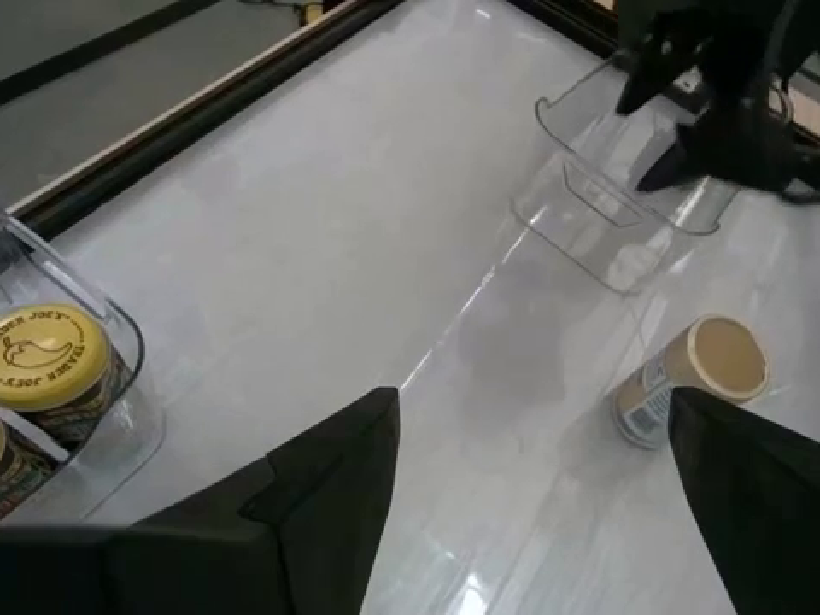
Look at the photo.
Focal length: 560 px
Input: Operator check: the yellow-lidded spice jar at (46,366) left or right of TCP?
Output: I'm going with left.
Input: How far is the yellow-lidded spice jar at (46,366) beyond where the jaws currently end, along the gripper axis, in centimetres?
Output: That'd be 12.1 cm.
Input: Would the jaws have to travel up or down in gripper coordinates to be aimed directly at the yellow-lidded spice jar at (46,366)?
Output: It's down.
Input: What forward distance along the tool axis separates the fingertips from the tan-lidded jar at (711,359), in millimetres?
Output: About 220 mm along the axis.
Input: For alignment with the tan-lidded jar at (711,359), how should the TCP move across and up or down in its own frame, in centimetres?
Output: The gripper should go 13.0 cm to the right and 9.0 cm down.
